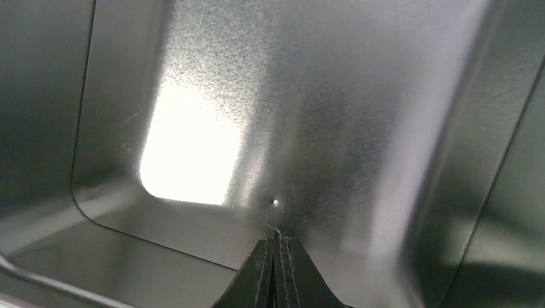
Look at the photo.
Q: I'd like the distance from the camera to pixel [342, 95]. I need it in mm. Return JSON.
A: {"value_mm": 112}
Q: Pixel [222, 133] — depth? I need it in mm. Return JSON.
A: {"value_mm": 124}
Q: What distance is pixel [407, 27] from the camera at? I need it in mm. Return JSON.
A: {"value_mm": 102}
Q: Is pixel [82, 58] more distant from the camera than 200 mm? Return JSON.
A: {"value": false}
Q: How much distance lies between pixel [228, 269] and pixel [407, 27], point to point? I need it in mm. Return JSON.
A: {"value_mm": 128}
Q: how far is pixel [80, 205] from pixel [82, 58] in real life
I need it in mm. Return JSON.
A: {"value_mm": 73}
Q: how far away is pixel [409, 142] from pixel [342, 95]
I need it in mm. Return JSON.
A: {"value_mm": 33}
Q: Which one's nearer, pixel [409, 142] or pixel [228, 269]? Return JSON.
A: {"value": "pixel [409, 142]"}
